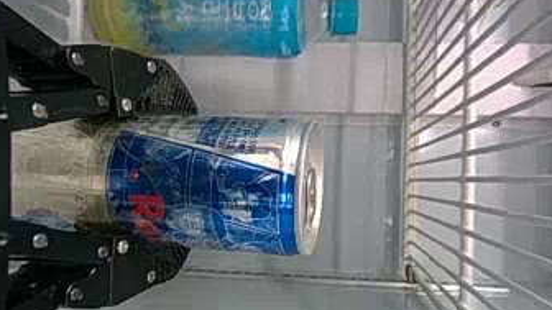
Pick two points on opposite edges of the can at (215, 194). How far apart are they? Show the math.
Real span ~ 4.9 cm
Edges: (215, 117), (215, 246)
Span in pixels = 246 - 117 = 129 px
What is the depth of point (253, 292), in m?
0.343
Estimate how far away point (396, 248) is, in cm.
42.2
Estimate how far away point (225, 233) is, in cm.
13.0
